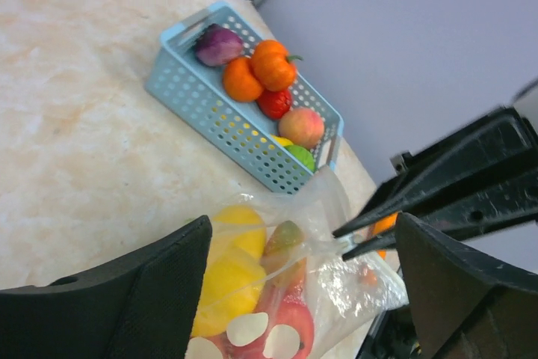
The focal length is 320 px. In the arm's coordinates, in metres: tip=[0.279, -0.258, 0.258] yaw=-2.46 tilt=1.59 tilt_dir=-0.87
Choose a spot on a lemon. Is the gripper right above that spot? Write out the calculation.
Lemon: pixel (235, 276)
Going straight down, the gripper lands at: (128, 338)
Offset right in the picture ≈ 0.022 m
Offset up in the picture ≈ 0.017 m
Picture right, in the arm's axes = (cos(yaw), sin(yaw)) = (cos(-2.46), sin(-2.46)) = (-0.777, -0.630)
Picture up, in the arm's axes = (-sin(yaw), cos(yaw)) = (0.630, -0.777)
Move = offset right × picture right + offset up × picture up = 0.022 × (-0.777, -0.630) + 0.017 × (0.630, -0.777) = (-0.006, -0.027) m
New position = tip + move = (0.279, -0.258) + (-0.006, -0.027) = (0.273, -0.285) m
Distance to move = √((-0.006)² + (-0.027)²) = 0.028 m
Lined up (within 0.02 m)? 0.028 ≥ 0.02, so no
